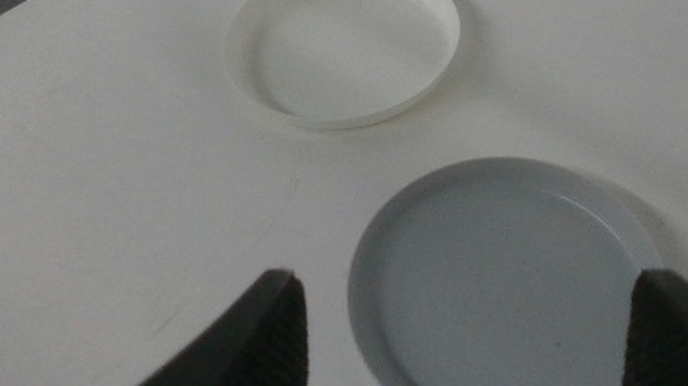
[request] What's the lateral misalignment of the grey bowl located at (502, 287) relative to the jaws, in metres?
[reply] right 0.038
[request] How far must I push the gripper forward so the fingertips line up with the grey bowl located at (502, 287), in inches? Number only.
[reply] 12.7
